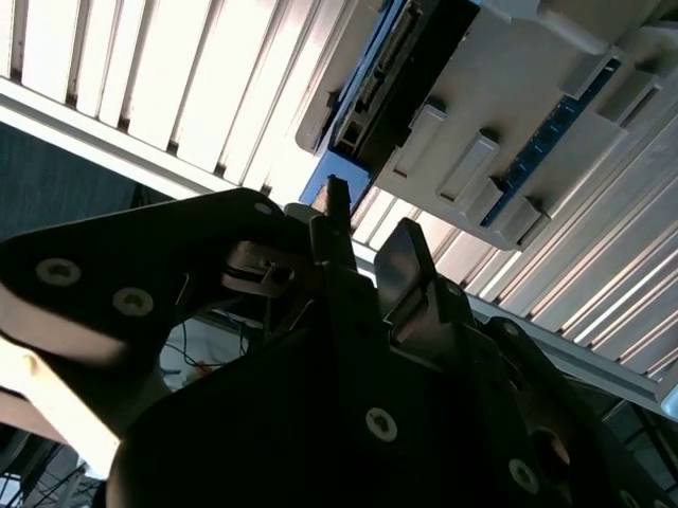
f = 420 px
<question>Say how far the spot at (x=63, y=169) is from the spot at (x=632, y=58). I need it in millimetres. A rough figure will do.</question>
<answer>1303</answer>
<question>Tell me how far into the scene the spot at (x=340, y=288) sits, measured from the camera. I need it in millimetres. A rough figure will do.</question>
<answer>89</answer>
<question>Looking from the camera, how much further away is the spot at (x=142, y=179) than the spot at (x=372, y=326)? I need it in millimetres. A rough figure will do.</question>
<answer>260</answer>
<question>Please identify which of the spot at (x=63, y=169) and the spot at (x=238, y=158) is nearest the camera.</question>
<answer>spot at (x=238, y=158)</answer>
<question>Need depth of the spot at (x=632, y=58) from the camera. I need it in millimetres. A rough figure will do.</question>
<answer>274</answer>
